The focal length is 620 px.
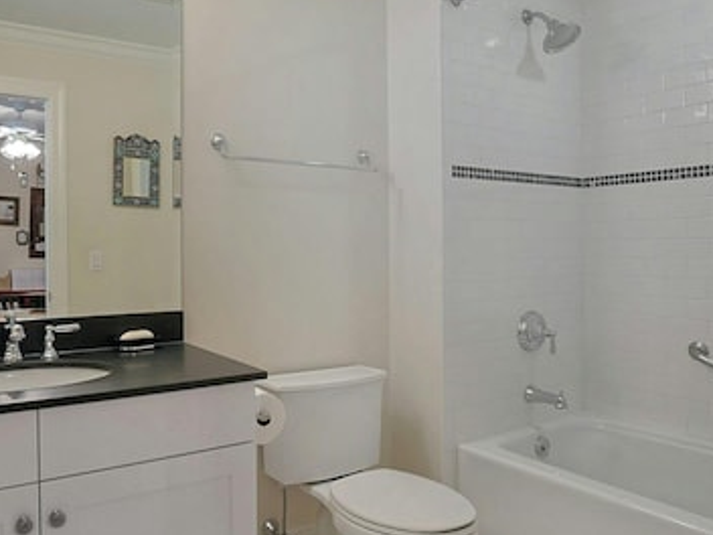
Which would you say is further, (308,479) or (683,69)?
(683,69)

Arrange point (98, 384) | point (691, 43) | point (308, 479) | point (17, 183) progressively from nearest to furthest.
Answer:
1. point (98, 384)
2. point (17, 183)
3. point (308, 479)
4. point (691, 43)

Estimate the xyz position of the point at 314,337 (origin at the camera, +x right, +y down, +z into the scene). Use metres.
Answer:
(-0.16, 0.26, 2.34)

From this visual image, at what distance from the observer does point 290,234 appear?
226 centimetres

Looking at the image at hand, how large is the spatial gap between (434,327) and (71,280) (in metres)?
1.29

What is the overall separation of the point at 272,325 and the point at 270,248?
0.28 m

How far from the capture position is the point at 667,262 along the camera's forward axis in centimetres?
262

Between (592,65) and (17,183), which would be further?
(592,65)

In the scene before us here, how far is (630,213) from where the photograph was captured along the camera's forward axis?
8.97ft

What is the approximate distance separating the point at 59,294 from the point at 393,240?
1278mm

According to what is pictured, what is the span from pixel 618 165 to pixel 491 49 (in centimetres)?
79

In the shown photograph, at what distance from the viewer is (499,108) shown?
2543 mm

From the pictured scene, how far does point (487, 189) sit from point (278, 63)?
95cm

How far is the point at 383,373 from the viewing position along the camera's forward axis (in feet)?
7.39

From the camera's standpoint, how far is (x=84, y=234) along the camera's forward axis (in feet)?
6.09

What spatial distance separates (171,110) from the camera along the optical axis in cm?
198

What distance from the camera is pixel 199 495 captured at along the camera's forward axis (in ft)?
4.74

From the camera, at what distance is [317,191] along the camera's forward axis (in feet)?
7.63

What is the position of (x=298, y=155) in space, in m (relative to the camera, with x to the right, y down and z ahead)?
(-0.22, -0.42, 2.27)

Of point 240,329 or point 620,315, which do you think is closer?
point 240,329

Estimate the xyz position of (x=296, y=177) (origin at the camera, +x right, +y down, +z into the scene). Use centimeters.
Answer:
(-23, -33, 227)

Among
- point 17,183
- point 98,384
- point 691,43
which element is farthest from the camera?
point 691,43

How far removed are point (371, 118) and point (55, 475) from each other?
5.69 feet
